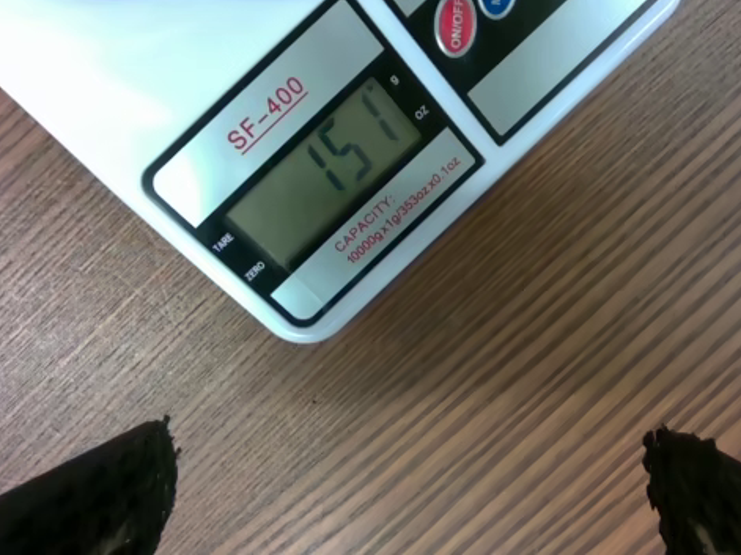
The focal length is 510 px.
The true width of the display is 1.9 centimeters.
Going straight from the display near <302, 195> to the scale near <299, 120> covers 1.8 centimeters.
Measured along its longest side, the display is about 5.0 centimeters.
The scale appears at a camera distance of 12.5 centimeters.
